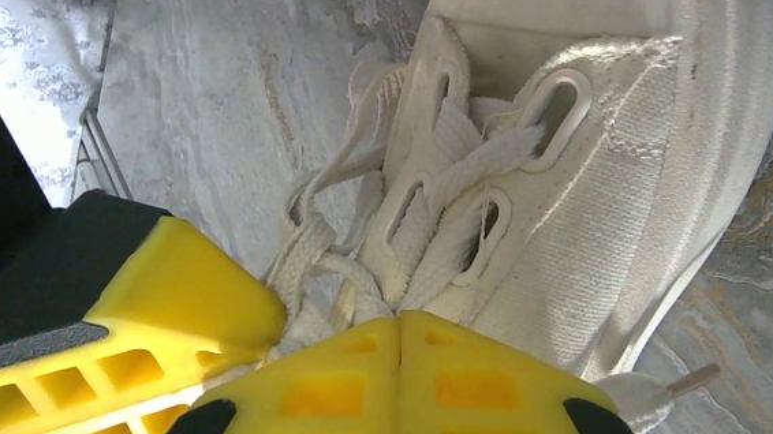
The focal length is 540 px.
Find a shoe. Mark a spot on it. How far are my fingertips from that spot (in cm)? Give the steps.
Where the fingertips would meet: at (399, 341), depth ≈ 9.3 cm
Shoe: at (563, 163), depth ≈ 11.3 cm
Forward = object depth - fingertip depth = 11.3 - 9.3 = 2.0 cm
Right of the fingertips ≈ 3.5 cm
Down from the fingertips ≈ -3.0 cm
Total distance = √(forward² + right² + down²) = √(2.0² + 3.5² + (-3.0)²) = 5.0 cm
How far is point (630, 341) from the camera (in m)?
0.12
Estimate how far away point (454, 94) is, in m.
0.14
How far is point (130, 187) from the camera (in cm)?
50.5
